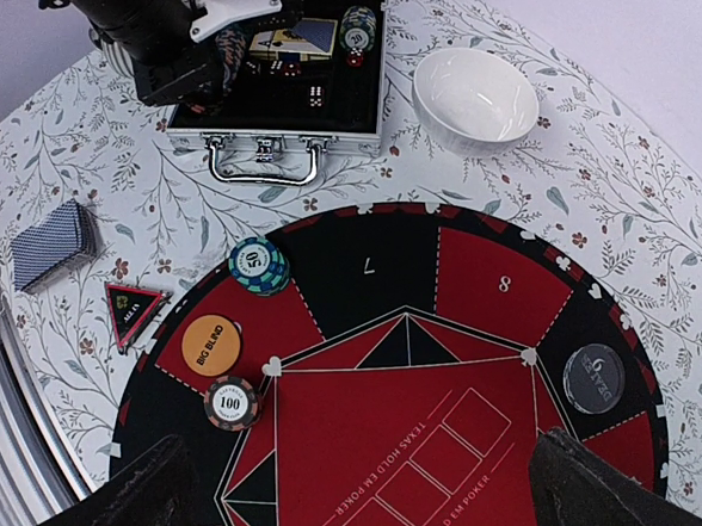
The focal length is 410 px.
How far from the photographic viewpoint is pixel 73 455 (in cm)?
26.6

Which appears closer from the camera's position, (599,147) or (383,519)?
(383,519)

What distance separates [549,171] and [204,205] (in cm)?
33.6

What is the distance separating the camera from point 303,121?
1.118 ft

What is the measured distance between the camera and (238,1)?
0.846 feet

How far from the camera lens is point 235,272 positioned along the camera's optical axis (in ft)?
1.011

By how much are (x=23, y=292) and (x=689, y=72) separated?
2.472 ft

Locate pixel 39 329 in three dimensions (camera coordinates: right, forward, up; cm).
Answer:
(-29.3, 30.4, -6.5)

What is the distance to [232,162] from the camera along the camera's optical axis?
368mm

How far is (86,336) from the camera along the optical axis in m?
0.304

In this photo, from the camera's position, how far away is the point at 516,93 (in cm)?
33.8

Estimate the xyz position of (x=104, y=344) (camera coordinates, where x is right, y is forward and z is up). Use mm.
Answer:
(-213, 303, -71)

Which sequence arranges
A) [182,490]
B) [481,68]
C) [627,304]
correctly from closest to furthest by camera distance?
[182,490]
[627,304]
[481,68]

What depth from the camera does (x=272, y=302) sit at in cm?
31.7

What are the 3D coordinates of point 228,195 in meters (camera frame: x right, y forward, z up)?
(-0.111, 0.355, 0.061)

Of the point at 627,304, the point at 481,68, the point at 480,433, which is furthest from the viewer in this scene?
the point at 481,68

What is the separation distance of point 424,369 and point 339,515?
129 mm

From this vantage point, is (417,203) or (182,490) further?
(417,203)

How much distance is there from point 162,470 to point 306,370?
0.223m

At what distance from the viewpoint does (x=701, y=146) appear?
354 millimetres

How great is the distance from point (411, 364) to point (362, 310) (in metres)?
0.056

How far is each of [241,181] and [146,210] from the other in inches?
3.83
